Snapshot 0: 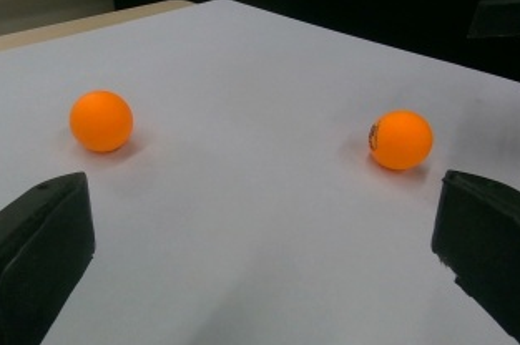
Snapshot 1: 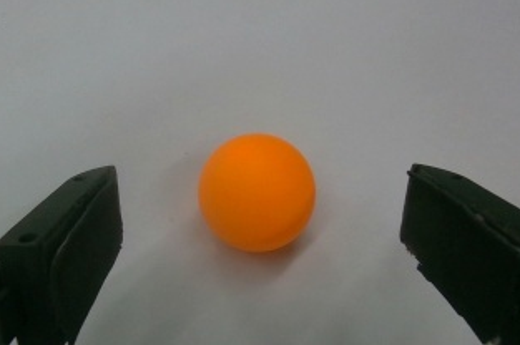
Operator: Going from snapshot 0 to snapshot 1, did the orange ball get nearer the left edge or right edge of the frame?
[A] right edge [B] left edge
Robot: [A]
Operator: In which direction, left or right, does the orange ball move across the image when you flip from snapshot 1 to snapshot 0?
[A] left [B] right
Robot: [A]
